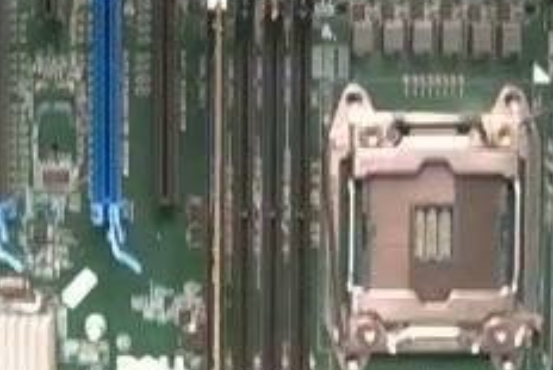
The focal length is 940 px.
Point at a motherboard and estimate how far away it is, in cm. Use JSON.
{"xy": [294, 130], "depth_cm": 33.3}
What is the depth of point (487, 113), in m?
0.335
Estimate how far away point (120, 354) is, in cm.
34.2
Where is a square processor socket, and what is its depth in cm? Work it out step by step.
Position in the image: (432, 204)
Opposite edges: (430, 114), (434, 353)
Size in the image = √((434 - 430)² + (353 - 114)²) = 239 px
True size ≈ 8.5 cm
Depth = focal length × true size / size in the image = 940 × 8.5 / 239 = 33.4 cm
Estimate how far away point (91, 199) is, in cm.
33.9
